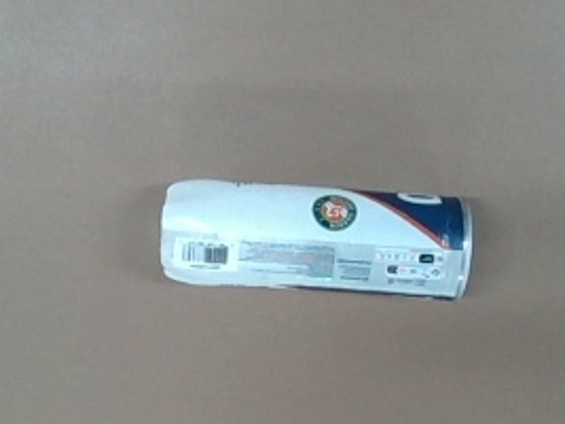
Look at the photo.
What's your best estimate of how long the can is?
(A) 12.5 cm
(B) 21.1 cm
B

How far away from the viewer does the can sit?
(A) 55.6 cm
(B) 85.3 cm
A

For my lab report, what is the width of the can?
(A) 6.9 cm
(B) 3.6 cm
A

